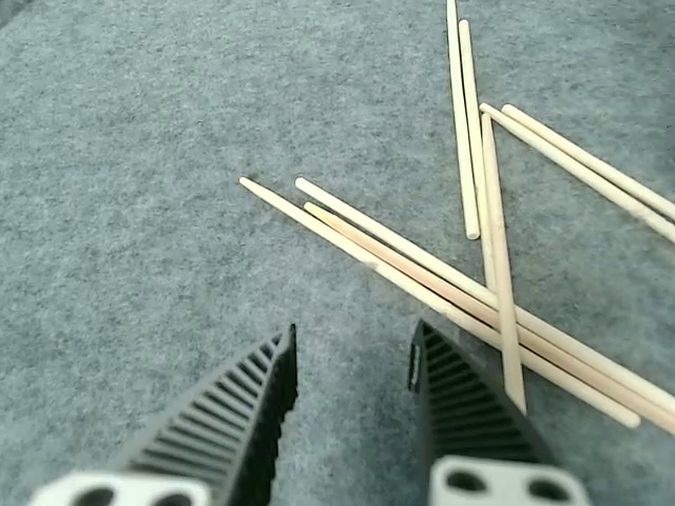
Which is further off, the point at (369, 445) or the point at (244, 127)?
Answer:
the point at (244, 127)
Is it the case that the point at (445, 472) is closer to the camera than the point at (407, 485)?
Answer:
yep
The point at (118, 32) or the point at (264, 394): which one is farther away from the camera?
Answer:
the point at (118, 32)
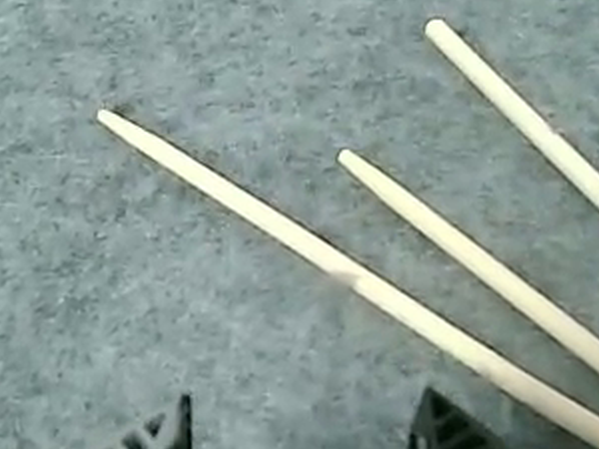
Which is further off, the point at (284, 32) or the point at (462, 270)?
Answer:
the point at (284, 32)
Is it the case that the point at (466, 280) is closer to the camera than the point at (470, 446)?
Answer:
nope
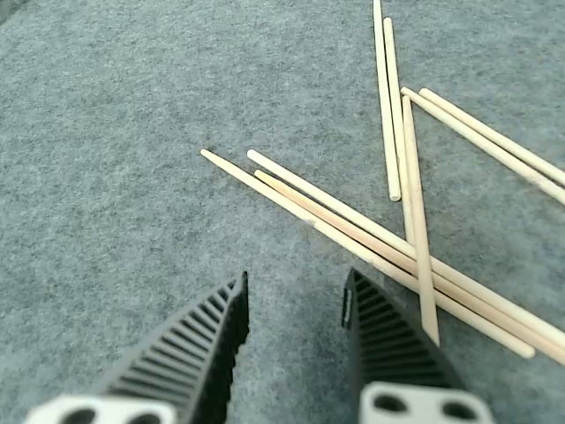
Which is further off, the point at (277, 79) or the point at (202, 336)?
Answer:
the point at (277, 79)
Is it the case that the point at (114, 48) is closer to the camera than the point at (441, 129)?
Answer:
nope
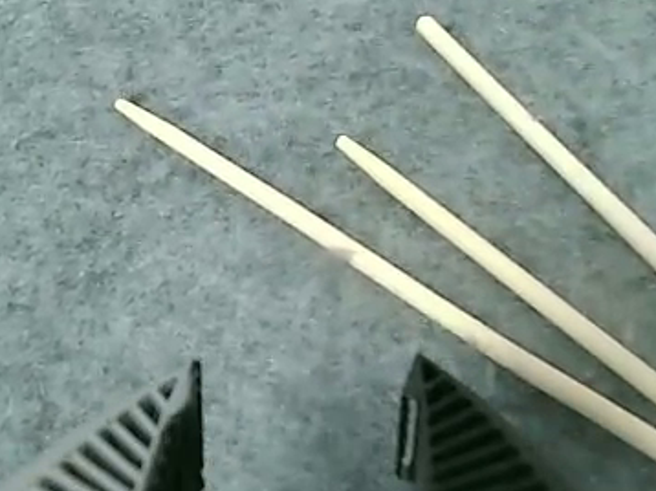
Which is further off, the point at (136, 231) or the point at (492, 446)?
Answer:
the point at (136, 231)
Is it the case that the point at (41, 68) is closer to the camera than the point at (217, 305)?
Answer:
nope
